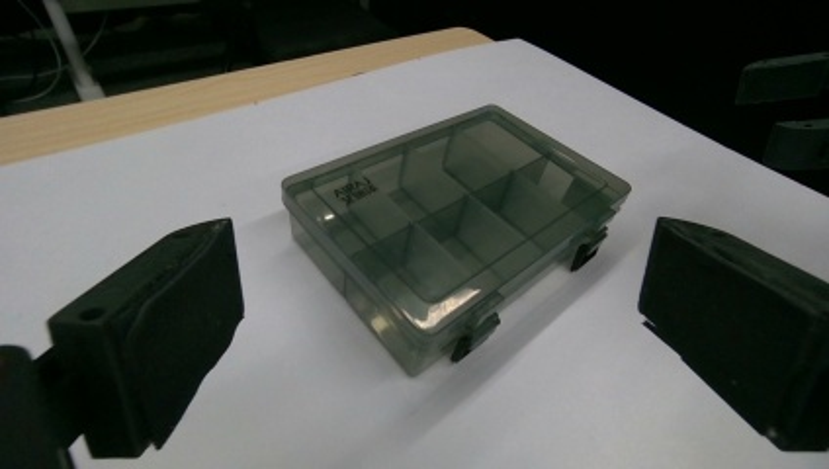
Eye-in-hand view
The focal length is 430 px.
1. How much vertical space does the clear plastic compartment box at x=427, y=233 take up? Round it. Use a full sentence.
The clear plastic compartment box at x=427, y=233 stands 5 centimetres high.
